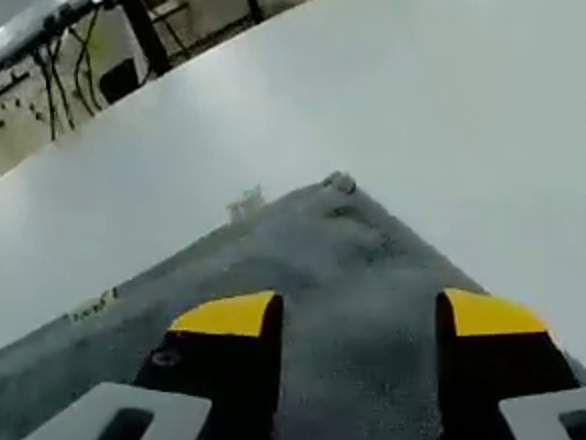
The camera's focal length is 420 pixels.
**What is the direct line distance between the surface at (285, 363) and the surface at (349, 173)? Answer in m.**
Around 0.125 m

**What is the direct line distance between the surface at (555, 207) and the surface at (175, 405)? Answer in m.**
Around 0.199 m

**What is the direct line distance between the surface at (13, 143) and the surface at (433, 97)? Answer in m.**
Around 3.297 m

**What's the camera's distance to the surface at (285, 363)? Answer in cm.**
Around 18.9 cm

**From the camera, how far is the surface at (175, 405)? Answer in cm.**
Around 6.7 cm

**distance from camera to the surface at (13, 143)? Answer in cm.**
Around 267.6 cm

